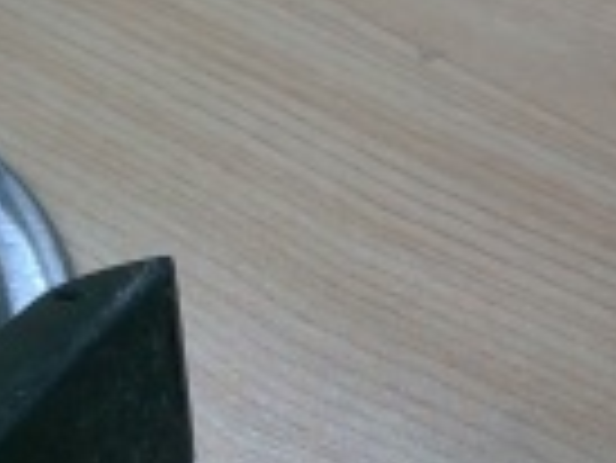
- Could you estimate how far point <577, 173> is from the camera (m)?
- ~0.155 m
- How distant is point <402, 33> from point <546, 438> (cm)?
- ~8.4 cm
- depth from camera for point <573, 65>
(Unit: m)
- ~0.169 m
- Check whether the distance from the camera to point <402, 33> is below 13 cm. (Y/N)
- N
